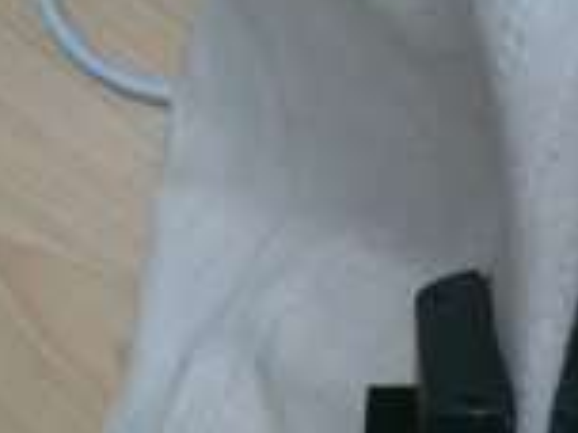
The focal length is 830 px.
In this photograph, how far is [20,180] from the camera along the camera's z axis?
0.873 ft

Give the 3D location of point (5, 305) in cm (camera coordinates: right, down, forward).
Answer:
(-7.8, 2.6, 24.6)

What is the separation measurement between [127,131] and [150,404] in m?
0.09

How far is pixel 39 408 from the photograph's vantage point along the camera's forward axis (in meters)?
0.23

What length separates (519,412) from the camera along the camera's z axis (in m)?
0.08

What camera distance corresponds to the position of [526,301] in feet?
0.27

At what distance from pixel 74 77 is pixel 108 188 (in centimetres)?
4.4

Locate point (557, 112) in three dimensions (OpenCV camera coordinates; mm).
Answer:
(27, -11, 83)

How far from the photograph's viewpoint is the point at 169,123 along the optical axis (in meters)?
0.25

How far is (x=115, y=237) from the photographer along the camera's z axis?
9.87 inches

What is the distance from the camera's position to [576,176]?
8.2 cm

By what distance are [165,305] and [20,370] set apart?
4.6 cm

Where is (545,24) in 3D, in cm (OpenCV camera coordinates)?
(2.6, -2.0, 8.3)

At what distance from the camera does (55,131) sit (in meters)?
0.27

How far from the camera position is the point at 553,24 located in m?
0.08
